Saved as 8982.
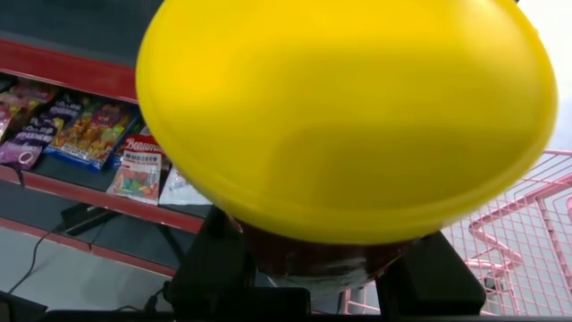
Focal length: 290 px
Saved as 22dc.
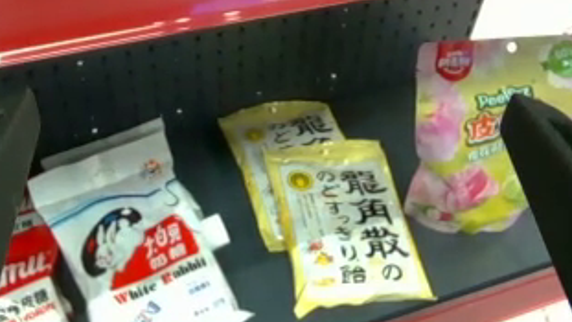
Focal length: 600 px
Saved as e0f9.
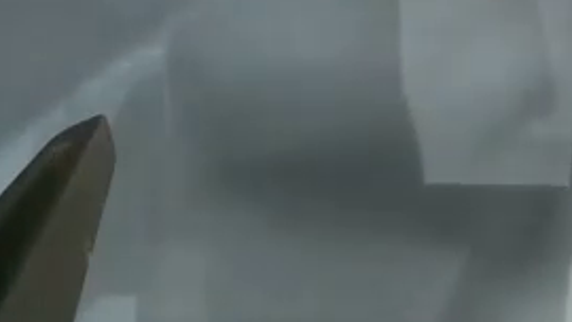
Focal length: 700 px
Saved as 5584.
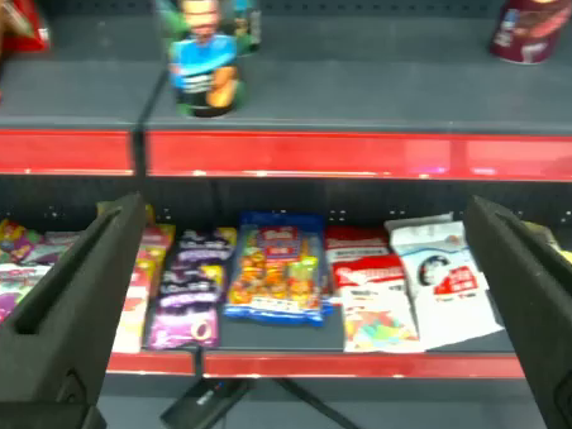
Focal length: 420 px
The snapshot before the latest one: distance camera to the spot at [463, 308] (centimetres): 14.3
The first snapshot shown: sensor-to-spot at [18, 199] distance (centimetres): 108.1
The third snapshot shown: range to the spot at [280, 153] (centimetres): 15.4
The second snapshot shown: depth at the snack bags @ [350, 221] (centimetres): 58.9
